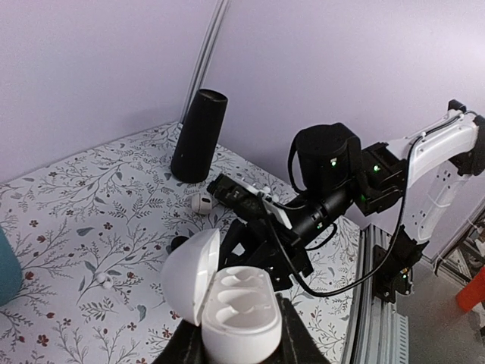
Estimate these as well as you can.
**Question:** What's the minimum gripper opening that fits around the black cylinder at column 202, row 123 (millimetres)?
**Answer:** 84 mm

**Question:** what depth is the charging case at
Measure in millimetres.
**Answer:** 74 mm

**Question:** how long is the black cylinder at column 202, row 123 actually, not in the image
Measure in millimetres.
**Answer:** 222 mm

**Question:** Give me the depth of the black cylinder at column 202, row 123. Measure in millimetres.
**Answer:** 537 mm

